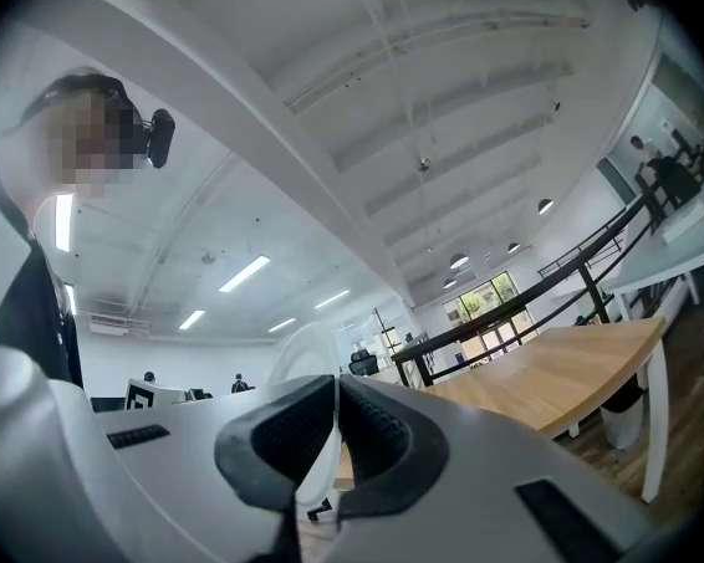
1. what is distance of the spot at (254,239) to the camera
It's roughly 132.5 inches from the lens.
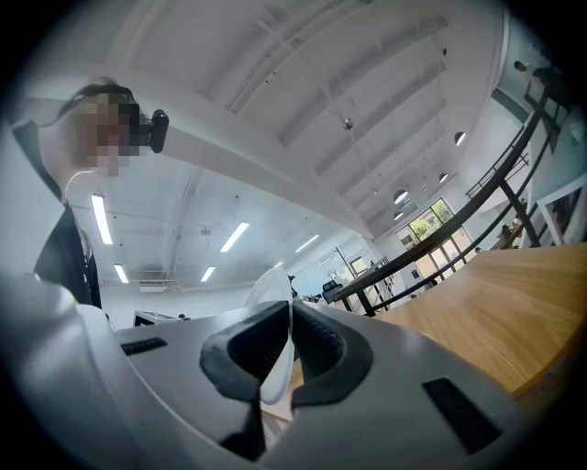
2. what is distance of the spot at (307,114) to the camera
It's roughly 83.5 inches from the lens.
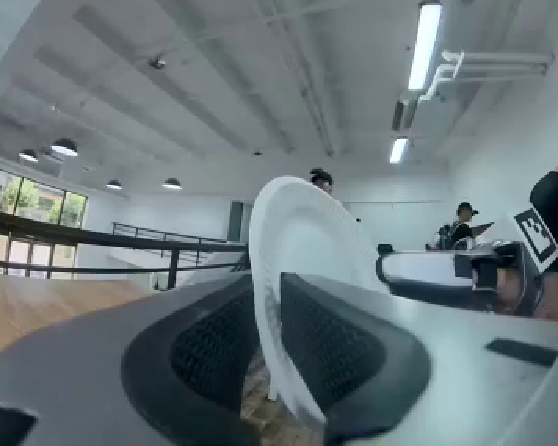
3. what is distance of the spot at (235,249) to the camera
It's roughly 118.5 inches from the lens.
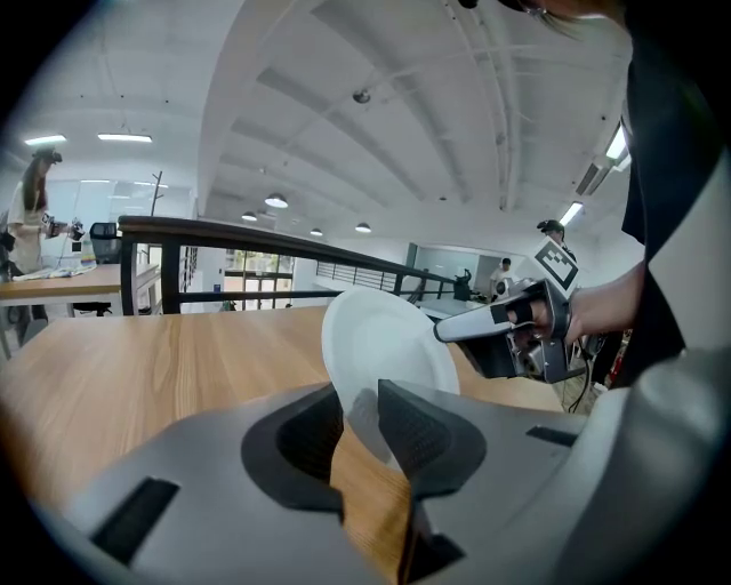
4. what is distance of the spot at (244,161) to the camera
It's roughly 140.4 inches from the lens.
